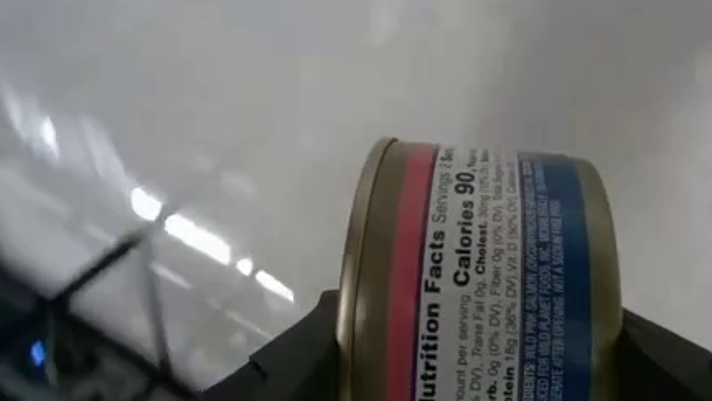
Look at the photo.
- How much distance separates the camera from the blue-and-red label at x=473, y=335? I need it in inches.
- 3.0 in
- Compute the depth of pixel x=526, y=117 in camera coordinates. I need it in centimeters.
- 16.6 cm
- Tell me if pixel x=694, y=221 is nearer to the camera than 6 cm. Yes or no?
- No
